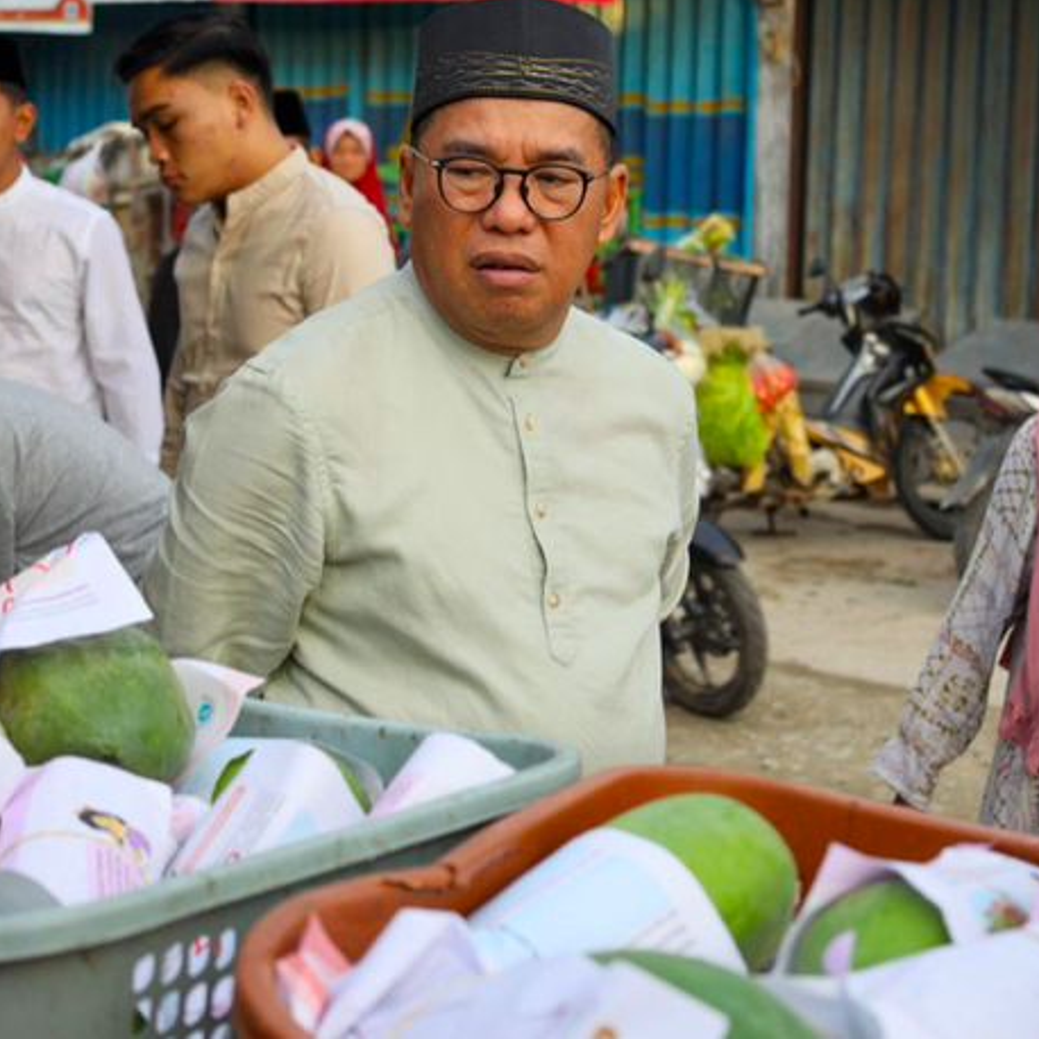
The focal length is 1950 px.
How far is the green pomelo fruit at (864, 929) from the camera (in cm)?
127.5
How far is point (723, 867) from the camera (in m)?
1.36
